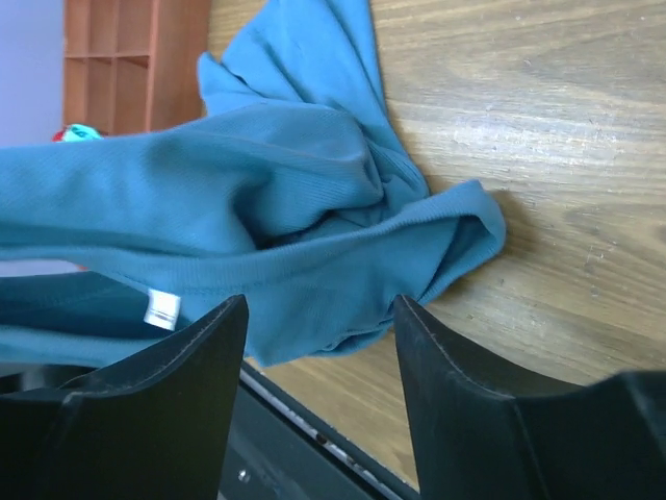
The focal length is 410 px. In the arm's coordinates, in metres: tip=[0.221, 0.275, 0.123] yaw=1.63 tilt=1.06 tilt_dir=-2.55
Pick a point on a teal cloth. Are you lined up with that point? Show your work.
Teal cloth: pixel (287, 200)
Spot straight below the gripper: (425, 288)
Gap right in the picture ≈ -0.047 m
Gap up in the picture ≈ 0.044 m
Picture right, in the arm's axes = (cos(yaw), sin(yaw)) = (cos(1.63), sin(1.63)) = (-0.059, 0.998)
Picture up, in the arm's axes = (-sin(yaw), cos(yaw)) = (-0.998, -0.059)
Move = gap right · picture right + gap up · picture up = -0.047 · (-0.059, 0.998) + 0.044 · (-0.998, -0.059) = (-0.041, -0.050) m
Goal = tip + move = (0.221, 0.275) + (-0.041, -0.050) = (0.180, 0.225) m
Distance to move = √((-0.041)² + (-0.050)²) = 0.065 m
Lined up (within 0.02 m)? 0.065 ≥ 0.02, so no
